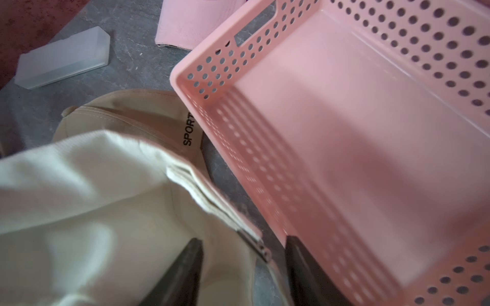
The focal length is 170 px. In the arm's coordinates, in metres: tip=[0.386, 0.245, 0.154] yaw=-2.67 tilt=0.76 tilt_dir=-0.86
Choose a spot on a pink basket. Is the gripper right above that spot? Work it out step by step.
Pink basket: pixel (341, 112)
Spot straight below the gripper: (266, 220)
Offset right in the image ~ 0.102 m
Offset up in the image ~ 0.130 m
Image right, in the arm's axes = (cos(yaw), sin(yaw)) = (cos(-2.67), sin(-2.67)) = (-0.891, -0.454)
Image up, in the arm's axes = (-sin(yaw), cos(yaw)) = (0.454, -0.891)
Move = offset right * image right + offset up * image up = 0.102 * (-0.891, -0.454) + 0.130 * (0.454, -0.891) = (-0.032, -0.162) m
Goal = tip + move = (0.386, 0.245) + (-0.032, -0.162) = (0.354, 0.083) m
Length of the move = sqrt((-0.032)**2 + (-0.162)**2) = 0.165 m
Lined up (within 0.02 m)? 0.165 >= 0.02, so no
